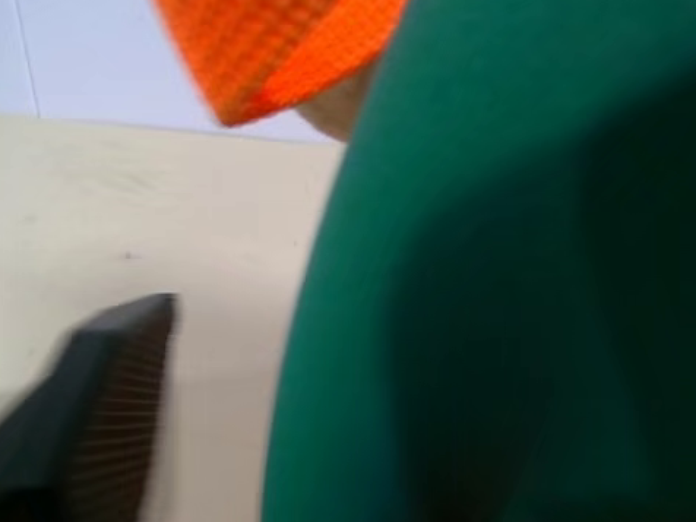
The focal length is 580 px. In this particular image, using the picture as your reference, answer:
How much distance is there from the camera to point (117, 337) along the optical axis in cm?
7.3

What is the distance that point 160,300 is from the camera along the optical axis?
0.312ft

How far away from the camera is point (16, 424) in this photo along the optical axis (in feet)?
0.200

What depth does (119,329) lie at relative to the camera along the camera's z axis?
0.075 metres
